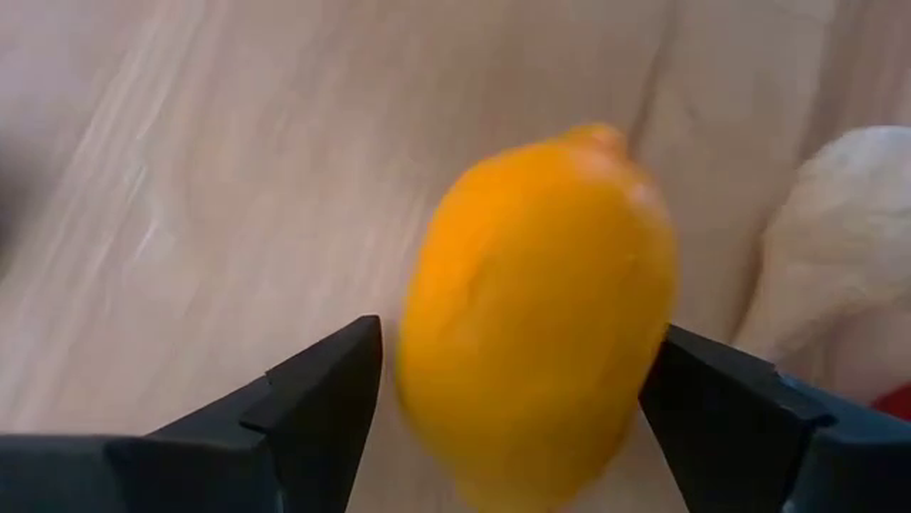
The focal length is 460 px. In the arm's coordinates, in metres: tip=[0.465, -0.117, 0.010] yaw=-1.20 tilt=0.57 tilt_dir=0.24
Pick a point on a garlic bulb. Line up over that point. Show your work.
Garlic bulb: at (836, 240)
Where the gripper would land: (501, 341)
Offset right in the image ≈ 0.072 m
Offset up in the image ≈ 0.022 m
Image right, in the arm's axes = (cos(yaw), sin(yaw)) = (cos(-1.20), sin(-1.20)) = (0.362, -0.932)
Image up, in the arm's axes = (-sin(yaw), cos(yaw)) = (0.932, 0.362)
Move = offset right × image right + offset up × image up = 0.072 × (0.362, -0.932) + 0.022 × (0.932, 0.362) = (0.047, -0.059) m
Goal = tip + move = (0.465, -0.117) + (0.047, -0.059) = (0.512, -0.176) m
Length of the move = √(0.047² + (-0.059)²) = 0.075 m
Lined up to begin with (within 0.02 m)? 0.075 ≥ 0.02, so no
